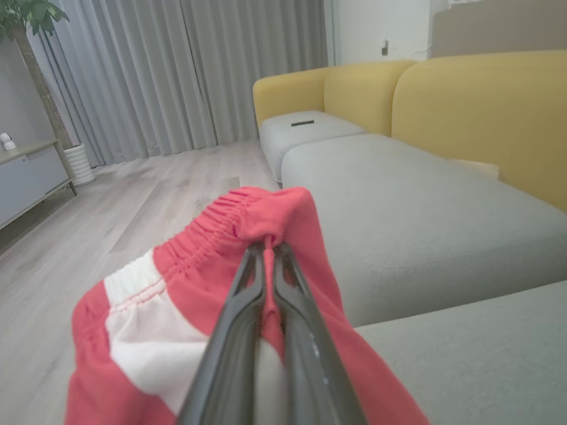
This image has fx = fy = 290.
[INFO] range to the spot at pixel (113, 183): 8.7 feet.
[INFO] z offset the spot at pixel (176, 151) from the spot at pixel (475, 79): 8.1 feet.
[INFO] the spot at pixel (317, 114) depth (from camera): 7.5 feet.
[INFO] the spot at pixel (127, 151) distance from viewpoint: 11.1 feet.
